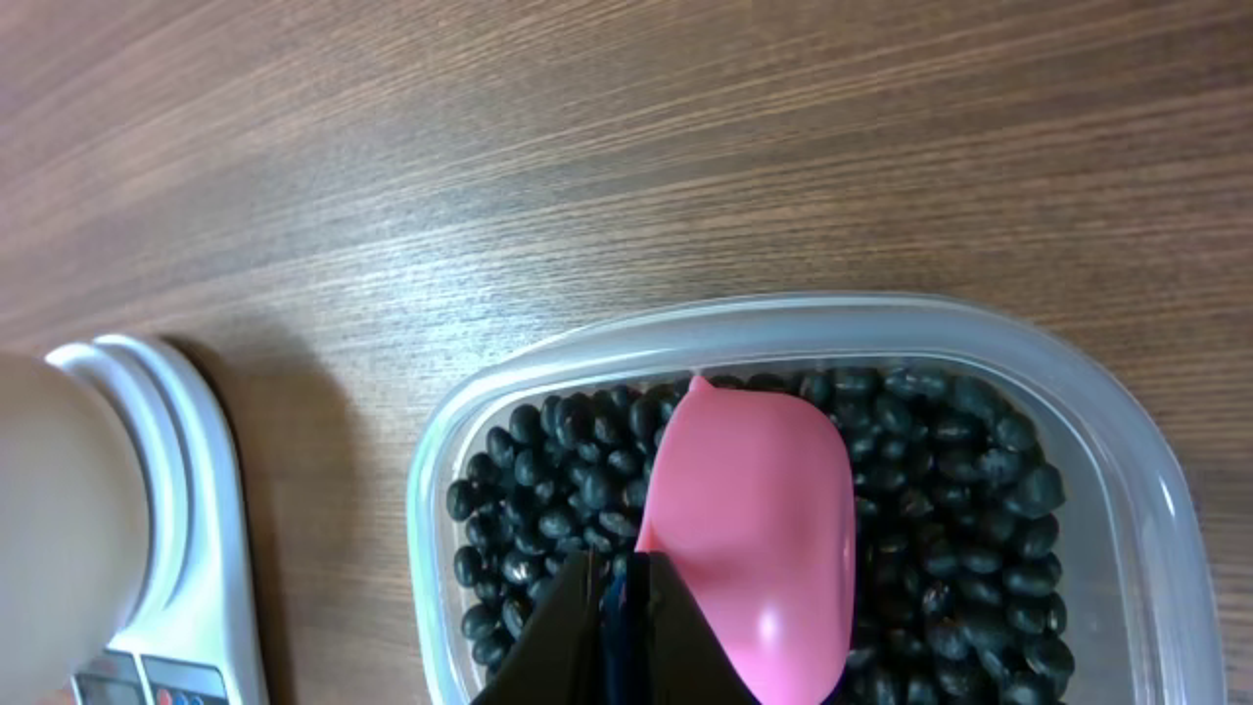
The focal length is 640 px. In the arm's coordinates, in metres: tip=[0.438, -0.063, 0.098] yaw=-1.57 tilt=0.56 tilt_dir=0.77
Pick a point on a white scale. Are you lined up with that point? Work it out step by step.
White scale: pixel (181, 658)
Spot straight below the gripper: (766, 452)
Error right in the image ≈ -0.274 m
Error up in the image ≈ -0.122 m
Image right, in the arm's axes = (cos(yaw), sin(yaw)) = (cos(-1.57), sin(-1.57)) = (0.001, -1.000)
Image up, in the arm's axes = (-sin(yaw), cos(yaw)) = (1.000, 0.001)
Move = error right * image right + error up * image up = -0.274 * (0.001, -1.000) + (-0.122) * (1.000, 0.001) = (-0.122, 0.274) m
New position = tip + move = (0.438, -0.063) + (-0.122, 0.274) = (0.316, 0.211) m
Length of the move = sqrt((-0.122)^2 + 0.274^2) = 0.300 m
Lined up (within 0.02 m)? 0.300 >= 0.02, so no
